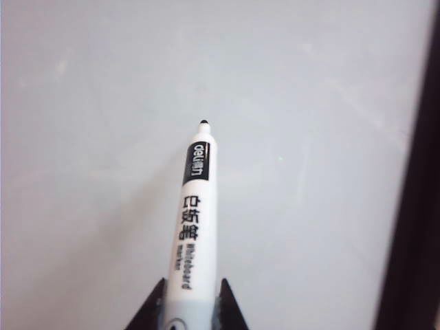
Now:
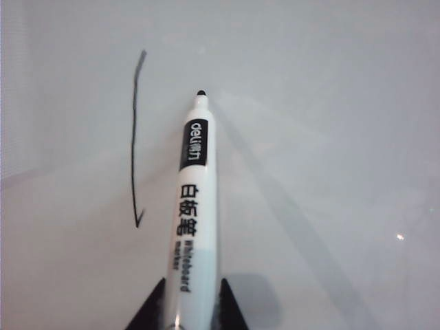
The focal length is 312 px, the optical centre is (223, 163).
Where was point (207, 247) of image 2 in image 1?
moved
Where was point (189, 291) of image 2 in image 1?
moved
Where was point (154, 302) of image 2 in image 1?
on the gripper
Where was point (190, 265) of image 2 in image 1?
moved
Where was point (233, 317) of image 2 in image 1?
on the gripper
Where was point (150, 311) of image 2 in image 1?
on the gripper
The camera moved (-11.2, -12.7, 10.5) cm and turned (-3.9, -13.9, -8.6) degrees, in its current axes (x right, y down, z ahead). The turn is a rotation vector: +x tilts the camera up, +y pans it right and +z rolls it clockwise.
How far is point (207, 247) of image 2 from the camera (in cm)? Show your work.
Match in image 1: it moved, so can't triangulate
Estimated depth ≈ 10.1 cm
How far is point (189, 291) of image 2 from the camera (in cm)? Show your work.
Match in image 1: it moved, so can't triangulate
Estimated depth ≈ 8.8 cm
